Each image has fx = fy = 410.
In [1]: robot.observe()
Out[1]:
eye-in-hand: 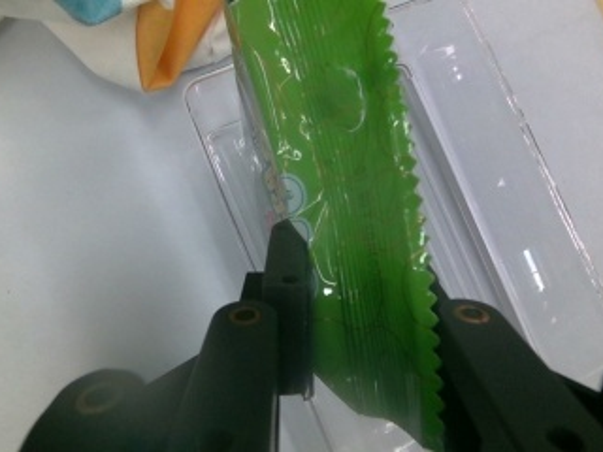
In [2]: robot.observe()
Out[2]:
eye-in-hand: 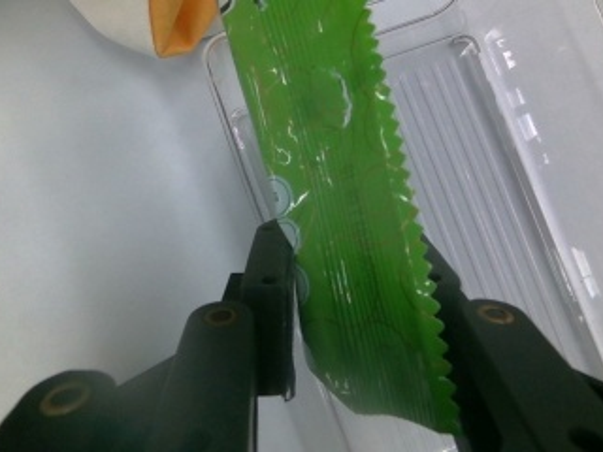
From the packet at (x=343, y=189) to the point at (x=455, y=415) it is 5 centimeters.
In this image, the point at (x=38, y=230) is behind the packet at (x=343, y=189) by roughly 13 centimeters.
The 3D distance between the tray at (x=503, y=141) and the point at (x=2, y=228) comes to 28 centimeters.
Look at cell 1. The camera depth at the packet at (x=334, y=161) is 9 centimeters.
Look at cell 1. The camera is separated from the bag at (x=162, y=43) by 22 centimeters.
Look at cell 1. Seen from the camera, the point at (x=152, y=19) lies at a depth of 21 centimeters.
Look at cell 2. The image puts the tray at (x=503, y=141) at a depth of 23 centimeters.
